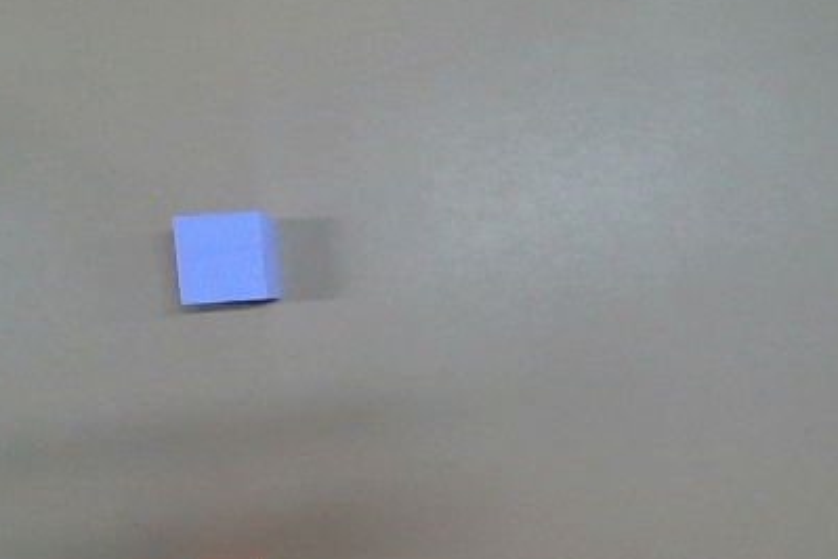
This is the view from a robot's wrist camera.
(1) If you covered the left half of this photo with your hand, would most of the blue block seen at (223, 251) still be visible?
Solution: no
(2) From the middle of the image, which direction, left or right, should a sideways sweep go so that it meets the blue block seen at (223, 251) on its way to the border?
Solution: left
